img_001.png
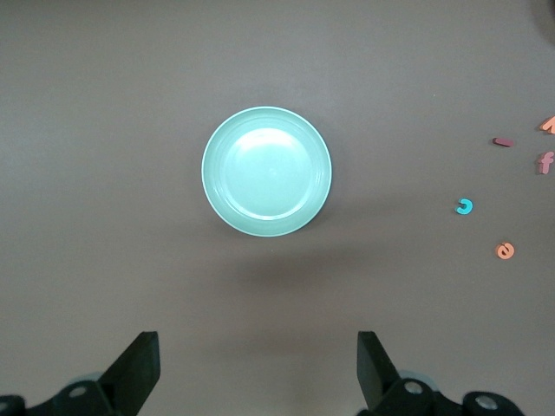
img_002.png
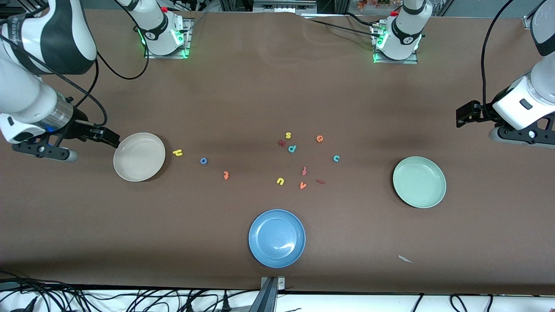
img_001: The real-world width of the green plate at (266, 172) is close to 199 millimetres.
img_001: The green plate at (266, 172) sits 525 millimetres from the camera.
